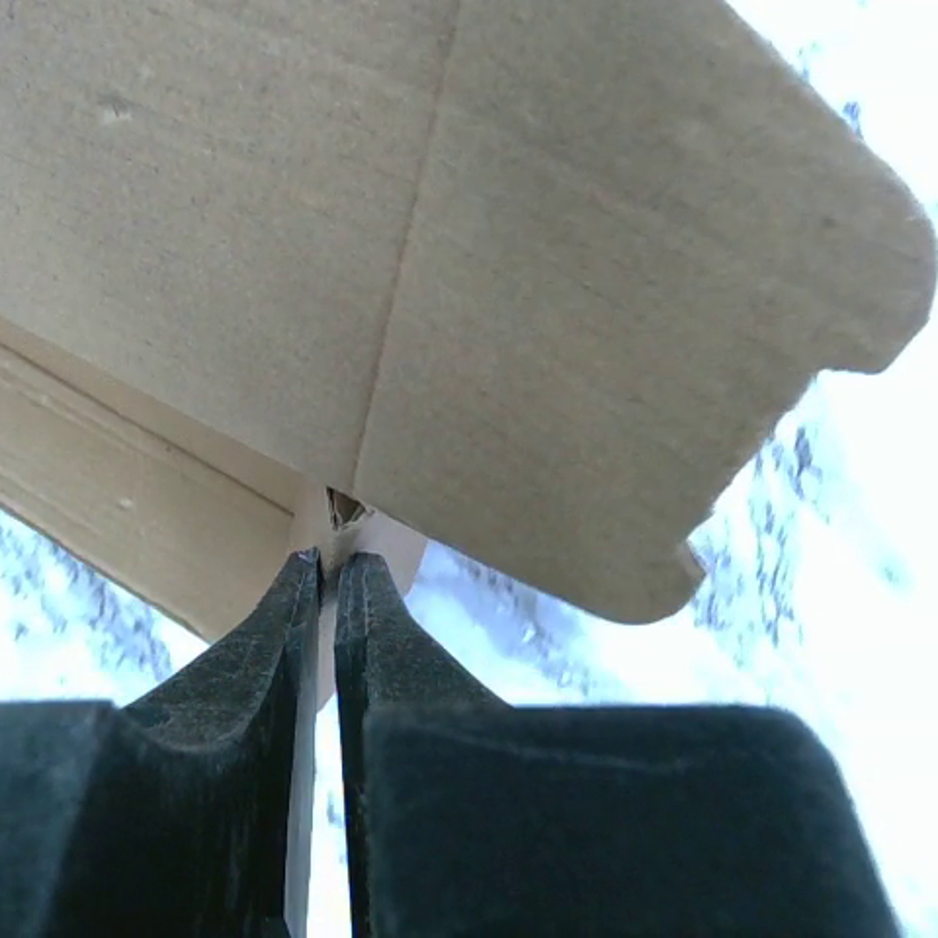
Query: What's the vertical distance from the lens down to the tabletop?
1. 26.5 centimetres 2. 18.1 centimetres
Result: 1.
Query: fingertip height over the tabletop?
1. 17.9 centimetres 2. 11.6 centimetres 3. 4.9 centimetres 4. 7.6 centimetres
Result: 2.
